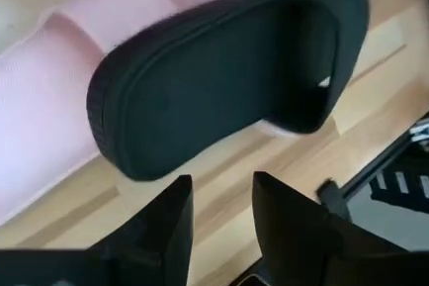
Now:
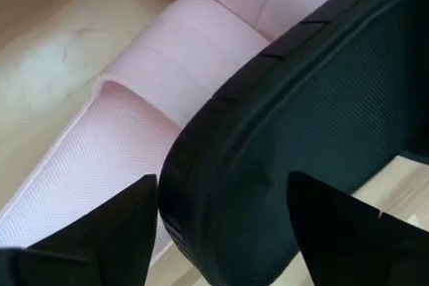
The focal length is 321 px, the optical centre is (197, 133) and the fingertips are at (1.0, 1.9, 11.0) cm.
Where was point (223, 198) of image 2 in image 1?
[133, 95]
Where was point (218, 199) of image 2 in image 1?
[130, 94]
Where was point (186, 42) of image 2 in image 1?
out of view
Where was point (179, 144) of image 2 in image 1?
[102, 66]
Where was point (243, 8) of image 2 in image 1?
out of view
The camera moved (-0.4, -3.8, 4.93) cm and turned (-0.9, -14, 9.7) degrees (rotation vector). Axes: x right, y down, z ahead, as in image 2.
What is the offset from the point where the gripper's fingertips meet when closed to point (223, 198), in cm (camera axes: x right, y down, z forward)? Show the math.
Same point in image 1: (133, 95)
Lens distortion: small
Without the rotation = (133, 95) rotated by (0.9, 14, -9.7) degrees = (206, 95)
Parallax in y = 95 − 198 = -103 px
Pixels from centre = 95 − 133 = -38 px
Depth = (focal length × move down − pixels from centre × move ahead) / parallax = (321 × (-3.8) − (-38) × 4.93) / (-103) = (-1219.8 − (-187.34)) / (-103) = -1032.46 / (-103) = 10.0 cm
Right of the camera = (x − centre x) × depth / focal length = (223 − 197) × 10.0 / 321 = 0.8 cm
Down from the camera = (y − centre y) × depth / focal length = (198 − 133) × 10.0 / 321 = 2.0 cm
From the fingertips = (right, down, depth) − fingertips = (0.8, 2.0, 10.0) − (1.0, 1.9, 11.0) = (-0.2, 0.1, -1.0) cm
Would closing now pinch that exact spot? yes
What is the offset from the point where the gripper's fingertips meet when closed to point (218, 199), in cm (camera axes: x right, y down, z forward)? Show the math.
Same point in image 1: (130, 94)
Lens distortion: small
Without the rotation = (130, 94) rotated by (0.9, 14, -9.7) degrees = (203, 95)
Parallax in y = 95 − 199 = -104 px
Pixels from centre = 95 − 133 = -38 px
Depth = (focal length × move down − pixels from centre × move ahead) / parallax = (321 × (-3.8) − (-38) × 4.93) / (-104) = (-1219.8 − (-187.34)) / (-104) = -1032.46 / (-104) = 9.9 cm
Right of the camera = (x − centre x) × depth / focal length = (218 − 197) × 9.9 / 321 = 0.6 cm
Down from the camera = (y − centre y) × depth / focal length = (199 − 133) × 9.9 / 321 = 2.0 cm
From the fingertips = (right, down, depth) − fingertips = (0.6, 2.0, 9.9) − (1.0, 1.9, 11.0) = (-0.4, 0.1, -1.1) cm
Would closing now pinch that exact spot? yes
